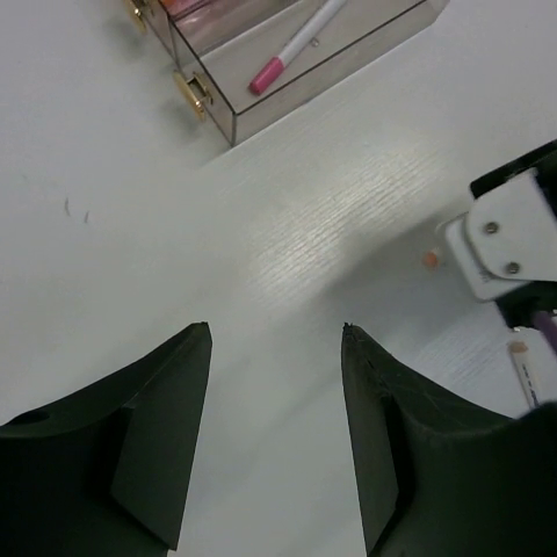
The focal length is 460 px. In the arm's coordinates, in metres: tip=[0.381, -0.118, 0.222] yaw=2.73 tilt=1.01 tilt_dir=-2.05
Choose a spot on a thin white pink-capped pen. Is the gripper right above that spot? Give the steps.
Thin white pink-capped pen: pixel (276, 66)
Where the gripper would land: (255, 340)
Gap right in the image ≈ 0.017 m
Gap up in the image ≈ 0.219 m
Image right, in the arm's axes = (cos(yaw), sin(yaw)) = (cos(2.73), sin(2.73)) = (-0.916, 0.400)
Image up, in the arm's axes = (-sin(yaw), cos(yaw)) = (-0.400, -0.916)
Move = gap right × image right + gap up × image up = 0.017 × (-0.916, 0.400) + 0.219 × (-0.400, -0.916) = (-0.103, -0.194) m
New position = tip + move = (0.381, -0.118) + (-0.103, -0.194) = (0.278, -0.312) m
Length of the move = √((-0.103)² + (-0.194)²) = 0.220 m
Lined up (within 0.02 m)? 0.220 ≥ 0.02, so no
